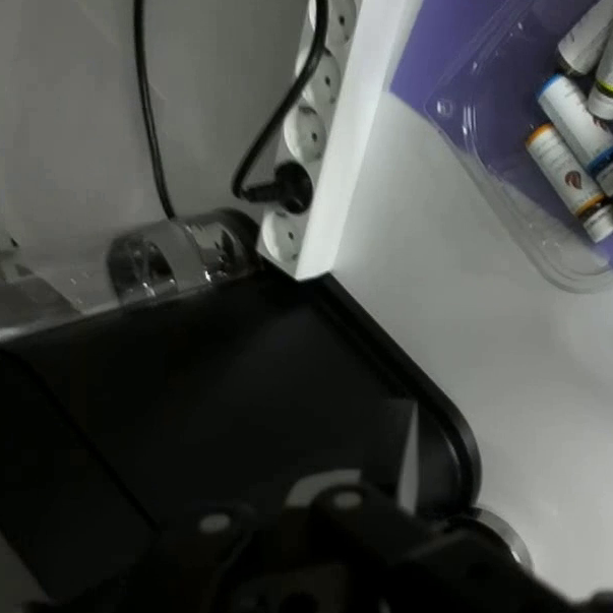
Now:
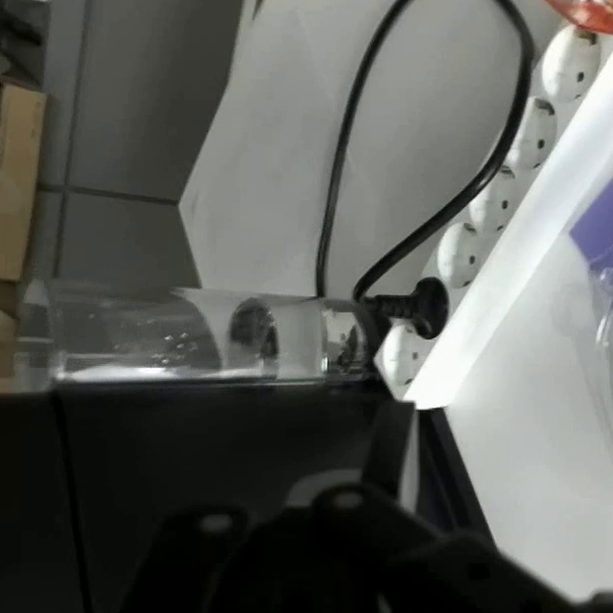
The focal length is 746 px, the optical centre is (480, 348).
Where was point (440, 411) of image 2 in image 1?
[328, 275]
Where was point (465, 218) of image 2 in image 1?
[300, 101]
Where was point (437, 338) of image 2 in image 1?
[308, 210]
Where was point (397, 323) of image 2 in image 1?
[268, 210]
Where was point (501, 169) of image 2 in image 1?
[323, 49]
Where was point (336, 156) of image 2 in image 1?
[141, 87]
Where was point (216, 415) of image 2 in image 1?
[146, 332]
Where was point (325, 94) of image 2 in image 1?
[104, 30]
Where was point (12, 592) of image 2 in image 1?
[60, 499]
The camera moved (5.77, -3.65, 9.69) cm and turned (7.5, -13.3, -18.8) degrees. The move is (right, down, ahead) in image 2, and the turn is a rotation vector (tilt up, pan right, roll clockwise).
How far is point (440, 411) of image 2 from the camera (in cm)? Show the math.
Same point in image 1: (328, 275)
Lens distortion: small
Corrected for the turn = (328, 275) rotated by (-7.5, 13.3, 18.8) degrees = (516, 356)
Shift in x = 516 − 440 = 76 px
Pixels from centre = 516 − 480 = 36 px
Depth = (focal length × move right − pixels from centre × move ahead) ÷ shift = (746 × 5.77 − 36 × 9.69) ÷ 76 = (4304.42 − 348.84) ÷ 76 = 3955.58 ÷ 76 = 52.0 cm
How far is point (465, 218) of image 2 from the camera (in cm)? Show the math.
Same point in image 1: (300, 101)
Lens distortion: small
Corrected for the turn = (300, 101) rotated by (-7.5, 13.3, 18.8) degrees = (545, 193)
Shift in x = 545 − 465 = 80 px
Pixels from centre = 545 − 480 = 65 px
Depth = (focal length × move right − pixels from centre × move ahead) ÷ shift = (746 × 5.77 − 65 × 9.69) ÷ 80 = (4304.42 − 629.85) ÷ 80 = 3674.57 ÷ 80 = 45.9 cm
